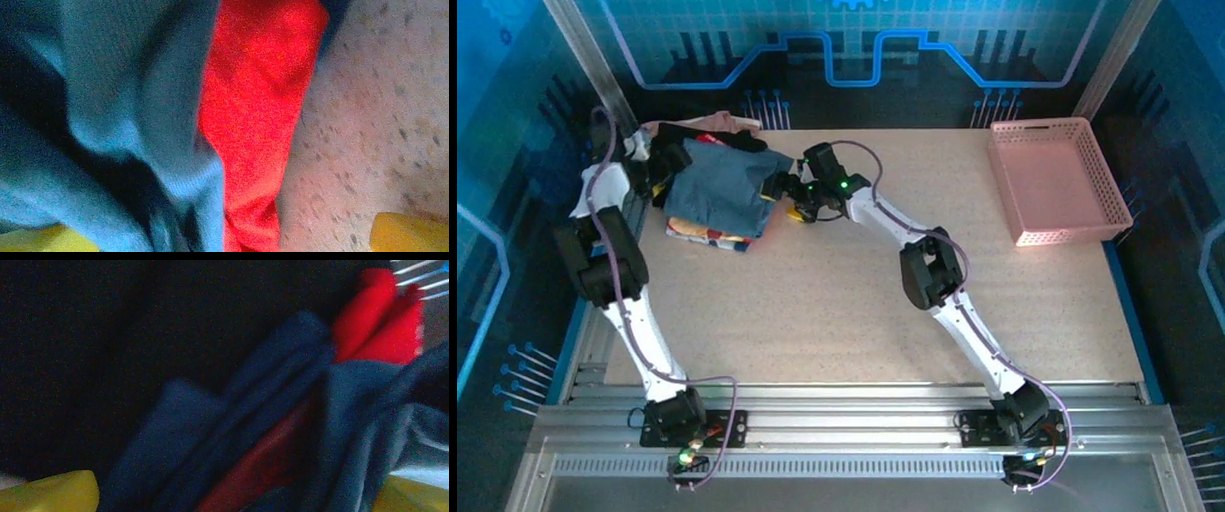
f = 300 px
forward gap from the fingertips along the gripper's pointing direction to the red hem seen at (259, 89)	0.8 cm.
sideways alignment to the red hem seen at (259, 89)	Right: 0.7 cm.
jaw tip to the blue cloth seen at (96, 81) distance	6.0 cm.
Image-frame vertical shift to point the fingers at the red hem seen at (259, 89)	Up.
